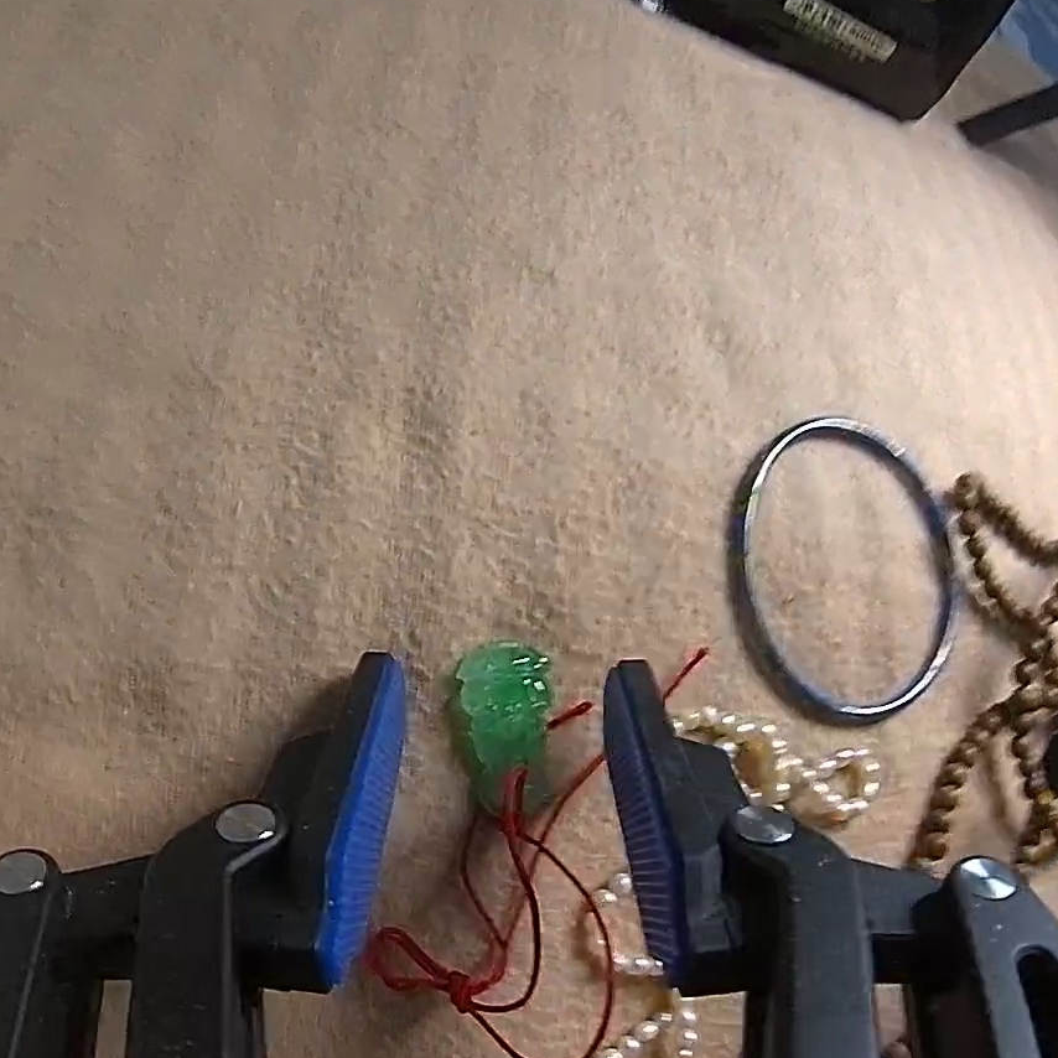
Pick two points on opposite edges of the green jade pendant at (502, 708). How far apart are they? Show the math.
Physical size ≈ 2.5 cm
Opposite edges: (500, 642), (505, 783)
Size in the image = sqrt((505 - 500)^2 + (783 - 642)^2) = 141 px
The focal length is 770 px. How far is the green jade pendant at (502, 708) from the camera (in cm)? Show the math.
Depth = focal length * physical size / size in the image = 770 * 2.5 / 141 = 13.7 cm
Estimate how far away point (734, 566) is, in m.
0.153
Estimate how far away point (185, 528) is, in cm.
12.2
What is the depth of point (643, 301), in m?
0.168
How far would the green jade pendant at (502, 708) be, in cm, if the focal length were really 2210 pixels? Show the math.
Depth = focal length * physical size / size in the image = 2210 * 2.5 / 141 = 39.2 cm
